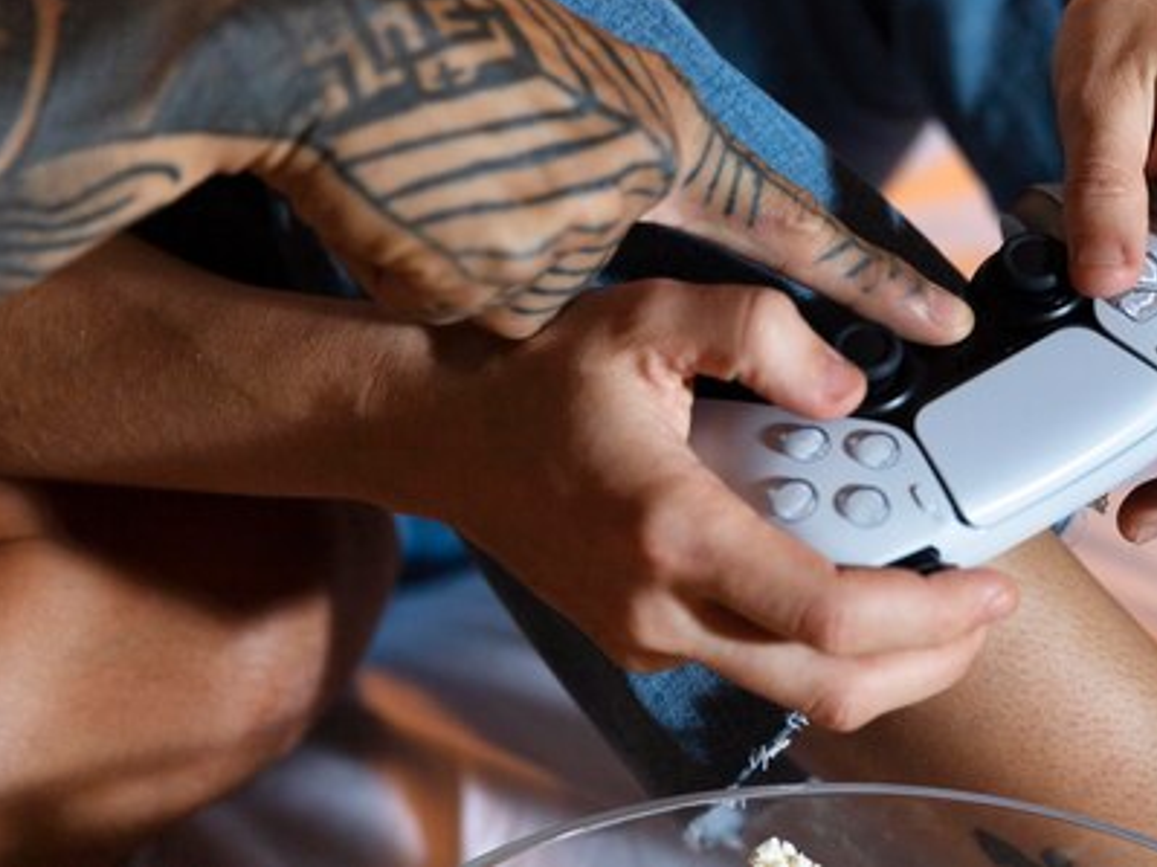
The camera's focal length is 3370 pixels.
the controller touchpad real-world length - 6.0 cm.
